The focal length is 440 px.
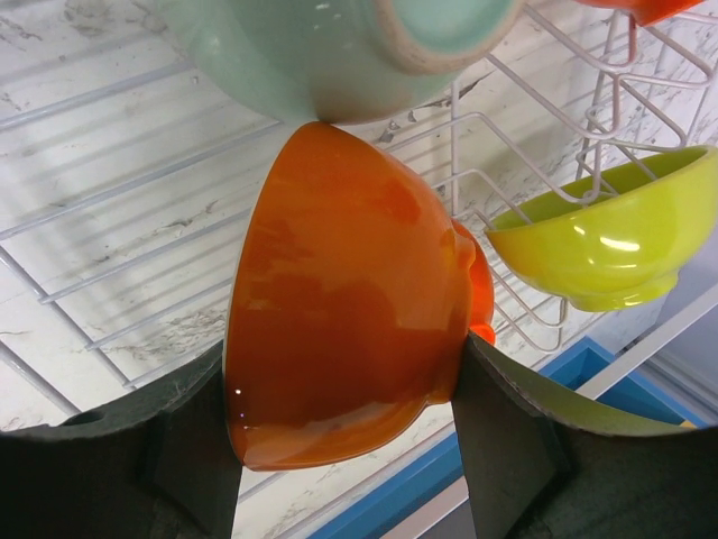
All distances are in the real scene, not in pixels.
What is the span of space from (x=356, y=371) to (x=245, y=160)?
0.403 feet

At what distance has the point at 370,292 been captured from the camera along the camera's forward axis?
10.6 centimetres

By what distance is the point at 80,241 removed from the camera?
17.4cm

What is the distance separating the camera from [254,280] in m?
0.098

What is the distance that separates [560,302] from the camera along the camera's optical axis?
45.0 cm

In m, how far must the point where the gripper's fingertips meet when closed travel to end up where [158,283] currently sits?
0.106

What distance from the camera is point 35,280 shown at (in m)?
0.173

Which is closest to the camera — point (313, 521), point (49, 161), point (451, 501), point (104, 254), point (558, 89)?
point (49, 161)

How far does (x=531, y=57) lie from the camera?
0.809 feet

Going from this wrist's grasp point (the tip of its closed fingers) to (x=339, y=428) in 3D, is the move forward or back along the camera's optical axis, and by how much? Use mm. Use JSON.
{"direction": "back", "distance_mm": 40}

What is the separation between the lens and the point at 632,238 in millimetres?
189

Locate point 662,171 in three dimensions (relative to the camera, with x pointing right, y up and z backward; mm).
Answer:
(154, 50, -220)

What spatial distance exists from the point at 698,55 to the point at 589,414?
15.52 inches

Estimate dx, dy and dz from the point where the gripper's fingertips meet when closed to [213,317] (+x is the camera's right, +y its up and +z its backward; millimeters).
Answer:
(-73, -4, -80)

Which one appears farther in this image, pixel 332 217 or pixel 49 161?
pixel 49 161

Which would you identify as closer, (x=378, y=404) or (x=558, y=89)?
(x=378, y=404)

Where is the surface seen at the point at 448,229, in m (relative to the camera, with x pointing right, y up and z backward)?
(0.027, 0.012, -0.129)

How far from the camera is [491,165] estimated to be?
279 millimetres

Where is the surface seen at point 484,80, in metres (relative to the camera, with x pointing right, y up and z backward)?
(0.069, 0.104, -0.238)

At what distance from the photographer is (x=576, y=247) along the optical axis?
19.6 cm

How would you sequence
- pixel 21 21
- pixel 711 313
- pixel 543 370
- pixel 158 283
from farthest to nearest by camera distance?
pixel 711 313 > pixel 543 370 > pixel 158 283 > pixel 21 21

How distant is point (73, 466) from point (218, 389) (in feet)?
0.169

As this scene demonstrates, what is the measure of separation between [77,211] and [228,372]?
11.4 centimetres

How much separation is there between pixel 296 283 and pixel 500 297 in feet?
1.018

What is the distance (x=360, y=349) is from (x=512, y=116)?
21.6cm

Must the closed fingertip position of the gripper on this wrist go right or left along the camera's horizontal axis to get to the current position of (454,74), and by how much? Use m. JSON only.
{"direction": "right", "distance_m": 0.029}

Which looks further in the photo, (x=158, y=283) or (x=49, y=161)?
(x=158, y=283)
